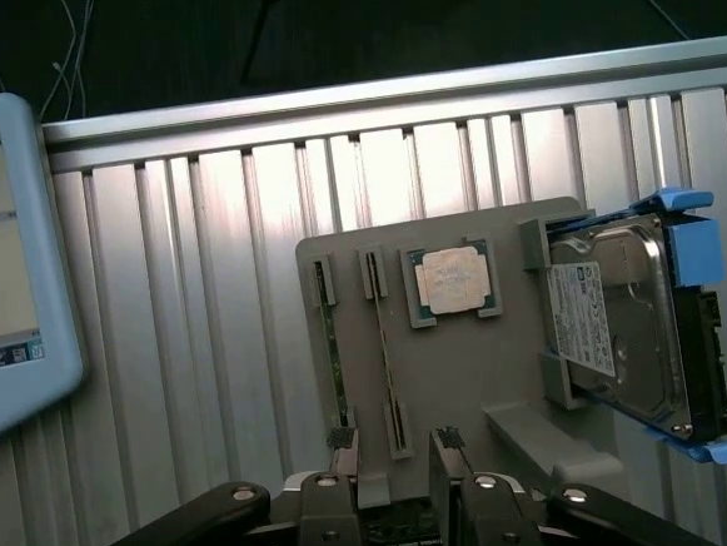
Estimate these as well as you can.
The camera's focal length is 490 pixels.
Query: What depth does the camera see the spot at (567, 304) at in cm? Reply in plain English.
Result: The distance from the camera to the spot at (567, 304) comes out to 30.4cm.
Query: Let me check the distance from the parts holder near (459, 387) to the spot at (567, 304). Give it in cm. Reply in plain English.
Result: A straight line from the parts holder near (459, 387) to the spot at (567, 304) would be 9.6cm long.
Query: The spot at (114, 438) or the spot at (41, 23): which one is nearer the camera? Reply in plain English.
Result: Of the two, the spot at (114, 438) and the spot at (41, 23), the one nearest the camera is the spot at (114, 438).
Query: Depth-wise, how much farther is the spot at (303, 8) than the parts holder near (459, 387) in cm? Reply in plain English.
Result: From the viewpoint, the spot at (303, 8) is farther than the parts holder near (459, 387) by approximately 82.9cm.
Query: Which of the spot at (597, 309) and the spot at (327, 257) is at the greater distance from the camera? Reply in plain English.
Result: Of the spot at (597, 309) and the spot at (327, 257), the more remote from the camera is the spot at (327, 257).
